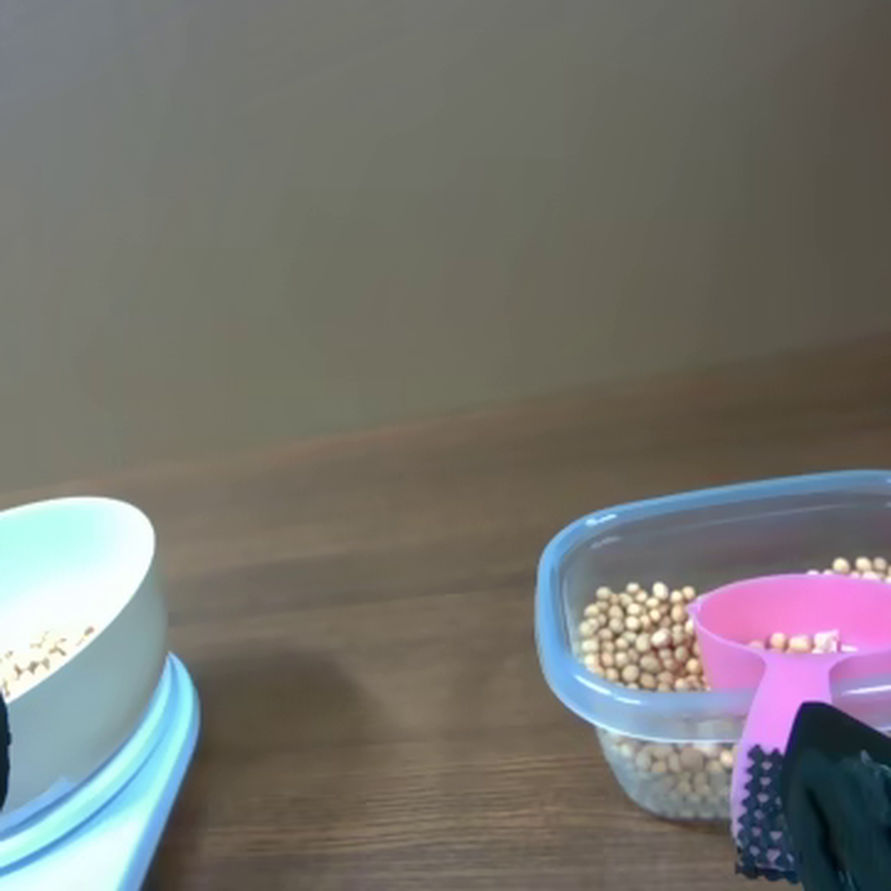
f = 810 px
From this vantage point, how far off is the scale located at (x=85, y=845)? ~301 mm
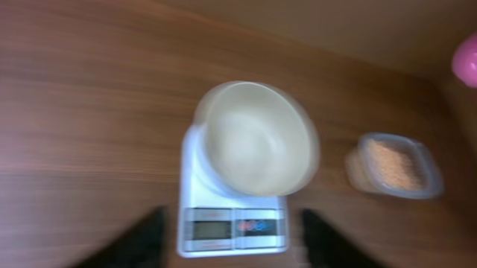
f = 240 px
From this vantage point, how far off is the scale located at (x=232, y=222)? ~342 mm
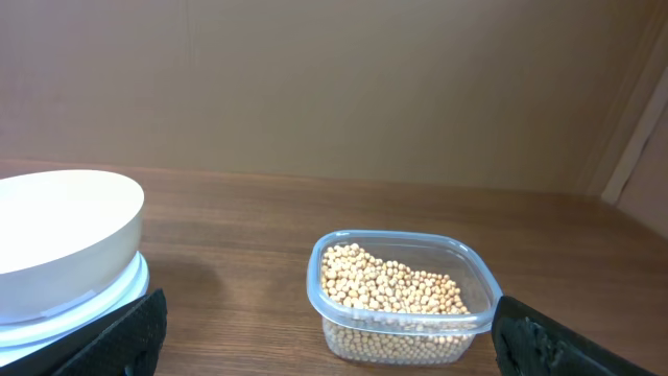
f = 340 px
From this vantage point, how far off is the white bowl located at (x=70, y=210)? ~346 mm
